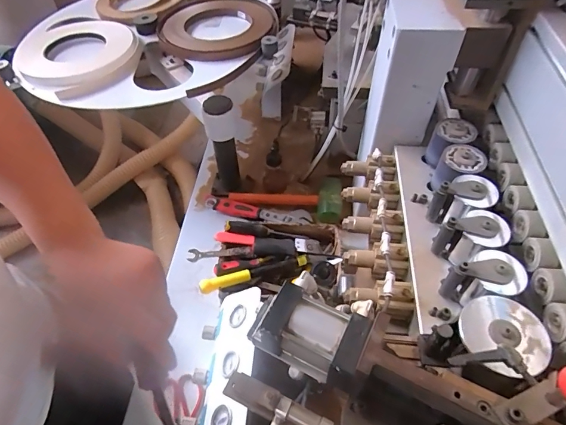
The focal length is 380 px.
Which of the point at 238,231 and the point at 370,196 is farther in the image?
the point at 238,231

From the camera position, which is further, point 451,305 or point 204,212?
point 204,212

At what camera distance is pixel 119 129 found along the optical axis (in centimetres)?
206.8

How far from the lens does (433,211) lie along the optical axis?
2.220 ft

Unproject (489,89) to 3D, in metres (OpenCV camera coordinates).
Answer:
(0.357, -0.213, 0.685)

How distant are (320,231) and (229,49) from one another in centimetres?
52.9

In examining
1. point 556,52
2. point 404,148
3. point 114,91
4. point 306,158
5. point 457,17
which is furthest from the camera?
point 306,158

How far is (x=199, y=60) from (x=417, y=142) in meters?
0.569

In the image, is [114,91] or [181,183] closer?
[114,91]

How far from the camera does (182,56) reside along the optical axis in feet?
3.342

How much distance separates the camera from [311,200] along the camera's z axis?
41.55 inches

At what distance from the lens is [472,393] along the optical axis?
0.402 meters

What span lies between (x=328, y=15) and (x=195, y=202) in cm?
71.7

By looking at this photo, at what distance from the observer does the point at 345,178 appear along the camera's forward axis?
42.48 inches

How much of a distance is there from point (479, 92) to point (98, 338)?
28.12 inches

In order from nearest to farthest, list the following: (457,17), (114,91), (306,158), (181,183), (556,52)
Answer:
(556,52)
(457,17)
(114,91)
(306,158)
(181,183)

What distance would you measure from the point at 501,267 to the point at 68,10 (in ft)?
4.366

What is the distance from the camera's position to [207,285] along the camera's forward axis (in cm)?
83.1

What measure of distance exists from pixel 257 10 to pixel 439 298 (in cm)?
95.3

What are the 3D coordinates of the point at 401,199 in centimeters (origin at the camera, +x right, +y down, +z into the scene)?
(21.5, -2.3, 71.2)

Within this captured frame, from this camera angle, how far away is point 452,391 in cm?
40.0

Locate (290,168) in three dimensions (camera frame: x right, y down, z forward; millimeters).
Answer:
(23, -141, 1216)

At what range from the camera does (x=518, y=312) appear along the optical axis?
490 millimetres
